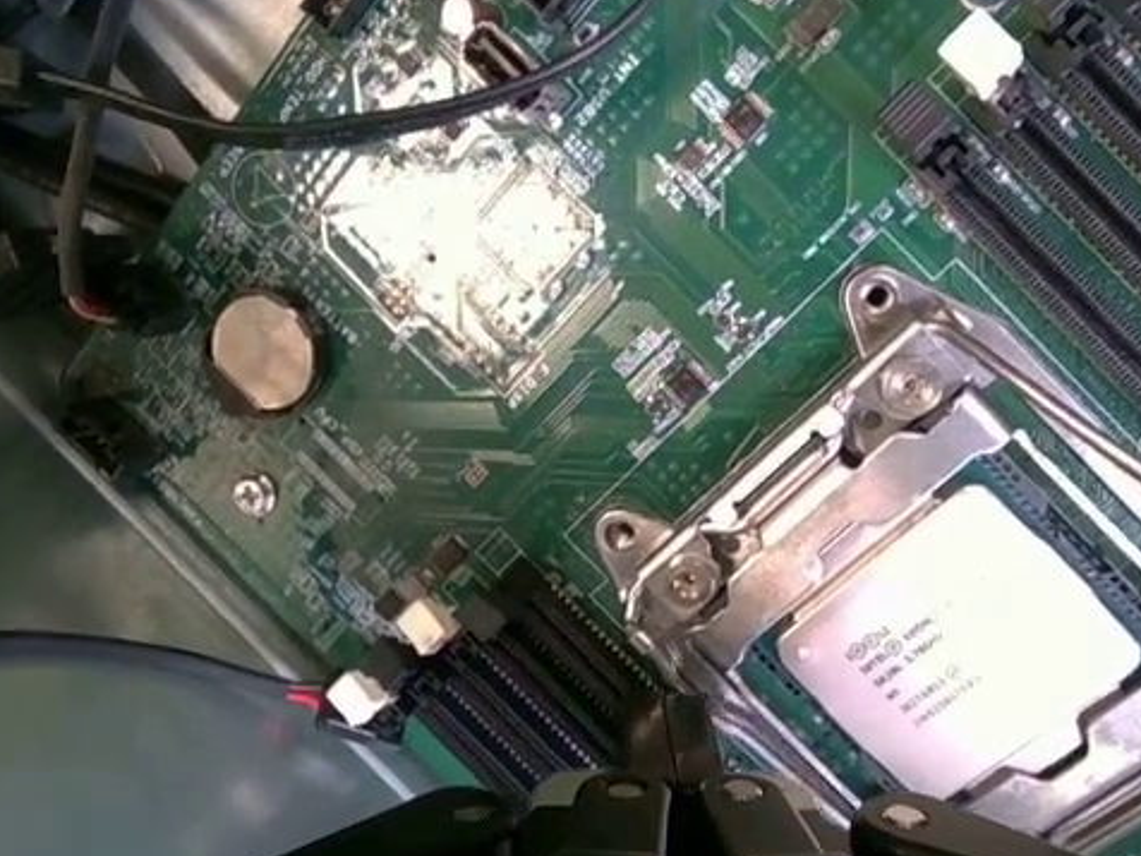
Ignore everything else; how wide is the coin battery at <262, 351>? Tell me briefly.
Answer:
Somewhere near 2.2cm.
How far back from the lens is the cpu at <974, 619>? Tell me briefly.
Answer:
14.3cm.
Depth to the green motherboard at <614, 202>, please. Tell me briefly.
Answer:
Around 14.8cm.
